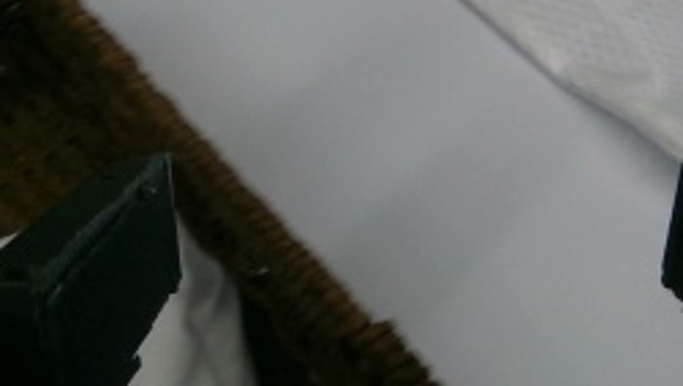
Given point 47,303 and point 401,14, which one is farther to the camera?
point 401,14

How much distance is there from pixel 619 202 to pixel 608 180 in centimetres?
1.1

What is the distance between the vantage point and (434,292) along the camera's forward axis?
0.25m

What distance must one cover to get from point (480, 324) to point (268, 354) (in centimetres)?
8.6

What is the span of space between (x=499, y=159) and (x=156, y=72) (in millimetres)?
173

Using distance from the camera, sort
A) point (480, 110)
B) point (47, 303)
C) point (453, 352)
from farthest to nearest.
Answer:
point (480, 110)
point (453, 352)
point (47, 303)

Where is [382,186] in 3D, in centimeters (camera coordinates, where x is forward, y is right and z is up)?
(26.8, 1.9, 0.3)

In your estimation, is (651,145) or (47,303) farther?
(651,145)

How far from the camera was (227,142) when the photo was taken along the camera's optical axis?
10.99 inches

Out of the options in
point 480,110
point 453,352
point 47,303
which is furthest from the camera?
point 480,110

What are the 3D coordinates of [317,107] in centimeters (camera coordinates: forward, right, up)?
(28.4, -1.1, 4.2)

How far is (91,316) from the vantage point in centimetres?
7.4

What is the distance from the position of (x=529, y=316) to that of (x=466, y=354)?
31 mm

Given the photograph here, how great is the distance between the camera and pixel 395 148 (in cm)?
27.4

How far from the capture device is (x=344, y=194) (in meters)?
0.27

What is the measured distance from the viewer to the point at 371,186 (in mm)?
268

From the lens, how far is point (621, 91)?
27.6 cm

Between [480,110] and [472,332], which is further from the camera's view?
[480,110]

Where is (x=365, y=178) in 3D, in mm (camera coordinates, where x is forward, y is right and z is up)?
(270, 11, 7)

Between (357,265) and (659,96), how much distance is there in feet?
0.54

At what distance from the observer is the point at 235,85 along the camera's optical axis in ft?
0.95

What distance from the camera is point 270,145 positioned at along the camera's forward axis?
27.7 centimetres

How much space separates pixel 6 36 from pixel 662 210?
0.32m
